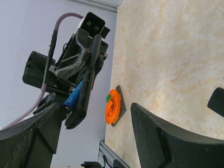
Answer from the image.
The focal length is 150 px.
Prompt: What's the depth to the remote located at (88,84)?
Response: approximately 156 mm

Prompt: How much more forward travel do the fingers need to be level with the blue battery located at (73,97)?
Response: approximately 7 mm

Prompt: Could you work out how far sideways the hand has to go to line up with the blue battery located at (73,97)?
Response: left: 22 mm

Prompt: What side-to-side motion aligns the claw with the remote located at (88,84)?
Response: left: 7 mm

